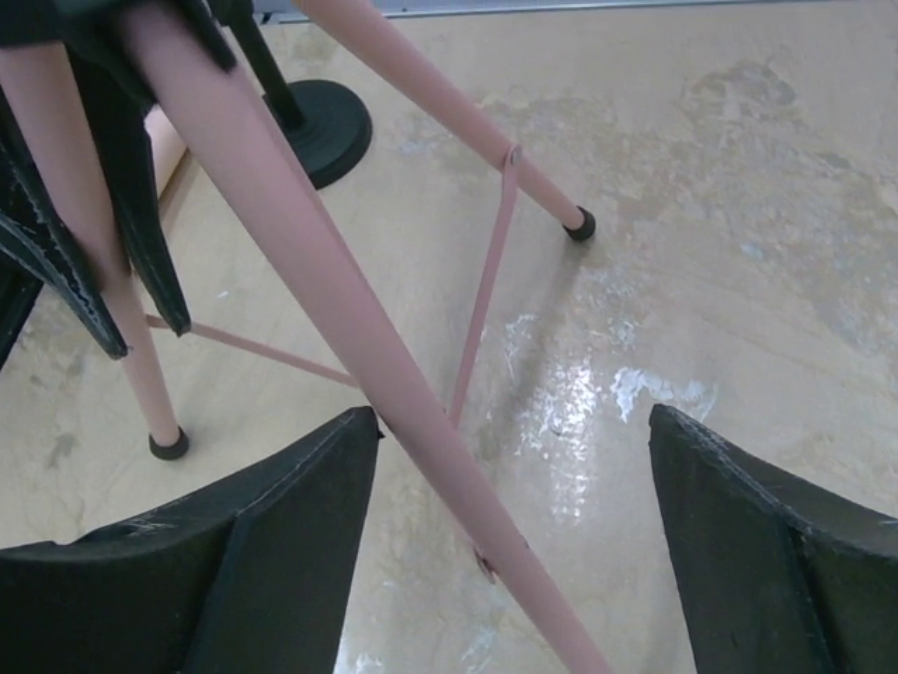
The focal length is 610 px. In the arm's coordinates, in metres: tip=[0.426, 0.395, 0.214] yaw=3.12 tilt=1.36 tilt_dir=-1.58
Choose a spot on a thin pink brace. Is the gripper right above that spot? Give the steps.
Thin pink brace: pixel (212, 333)
Where the gripper would land: (536, 589)
Error right in the image ≈ -0.209 m
Error up in the image ≈ 0.159 m
Image right, in the arm's axes = (cos(yaw), sin(yaw)) = (cos(3.12), sin(3.12)) = (-1.000, 0.022)
Image up, in the arm's axes = (-sin(yaw), cos(yaw)) = (-0.022, -1.000)
Move = error right × image right + error up × image up = -0.209 × (-1.000, 0.022) + 0.159 × (-0.022, -1.000) = (0.206, -0.164) m
Target = tip + move = (0.426, 0.395) + (0.206, -0.164) = (0.632, 0.231) m
Length of the move = √(0.206² + (-0.164)²) = 0.263 m
Lined up (within 0.02 m)? 0.263 ≥ 0.02, so no
